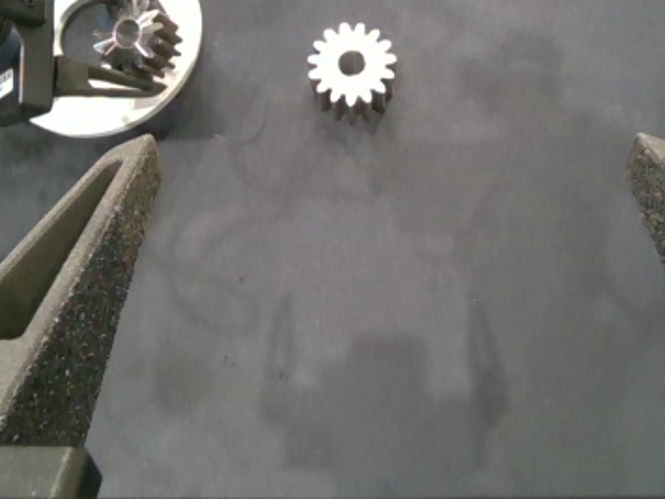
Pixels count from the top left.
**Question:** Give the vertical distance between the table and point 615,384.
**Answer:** It's 0.0 cm up.

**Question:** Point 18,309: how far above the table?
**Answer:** It's 26.5 cm up.

